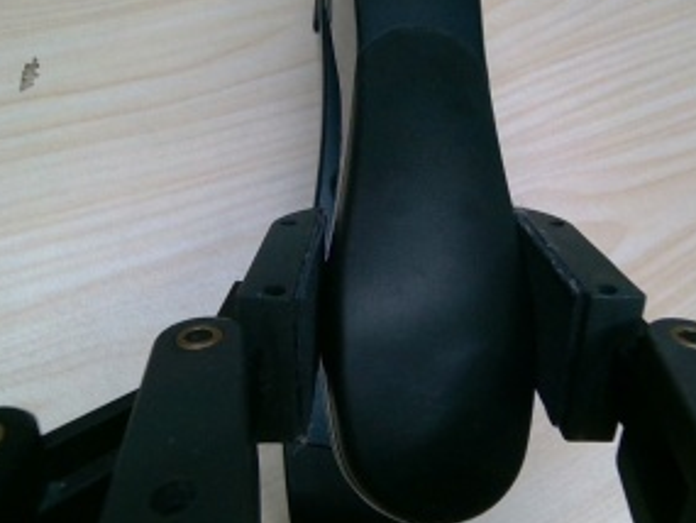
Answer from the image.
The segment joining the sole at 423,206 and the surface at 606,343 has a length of 3.9 cm.
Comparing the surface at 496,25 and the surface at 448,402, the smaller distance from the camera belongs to the surface at 448,402.
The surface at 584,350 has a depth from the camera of 7.8 cm.
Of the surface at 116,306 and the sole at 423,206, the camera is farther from the surface at 116,306.
